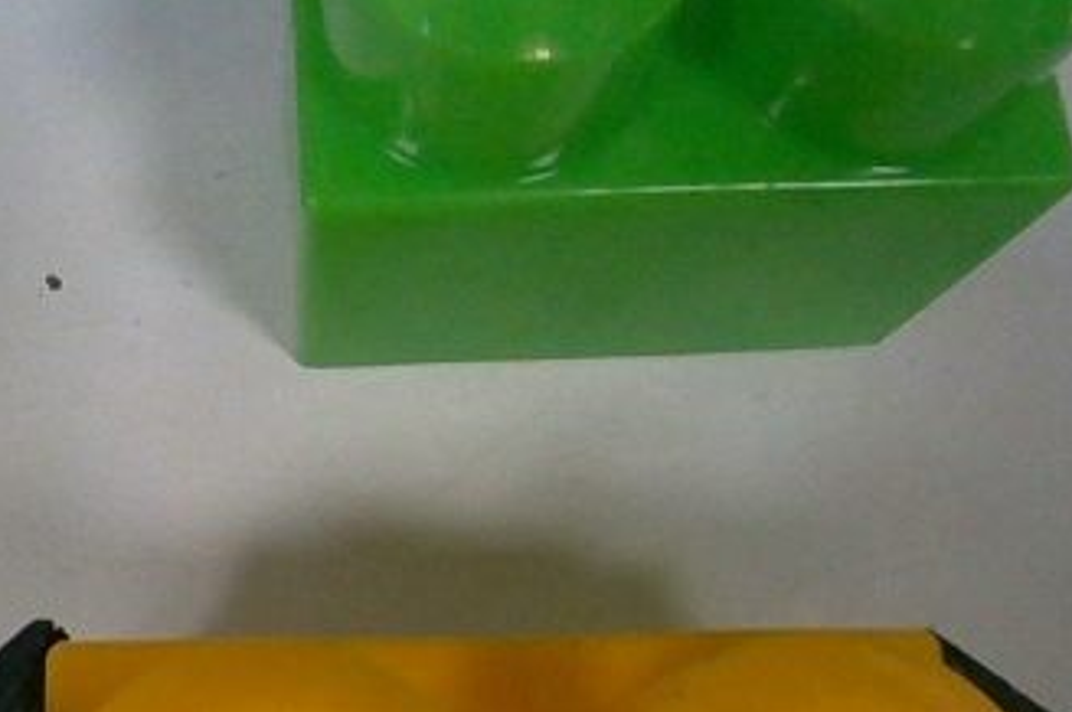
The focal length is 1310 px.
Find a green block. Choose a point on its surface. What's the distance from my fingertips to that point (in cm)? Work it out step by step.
Where the fingertips would meet: at (478, 671), depth ≈ 10.2 cm
Green block: at (563, 155), depth ≈ 9.9 cm
Ahead = object depth - fingertip depth = 9.9 - 10.2 = -0.3 cm
Right of the fingertips ≈ 0.6 cm
Down from the fingertips ≈ -4.0 cm
Total distance = sqrt(ahead^2 + right^2 + down^2) = sqrt((-0.3)^2 + 0.6^2 + (-4.0)^2) = 4.1 cm
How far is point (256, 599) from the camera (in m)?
0.13
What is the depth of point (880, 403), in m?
0.14
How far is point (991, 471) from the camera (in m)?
0.14
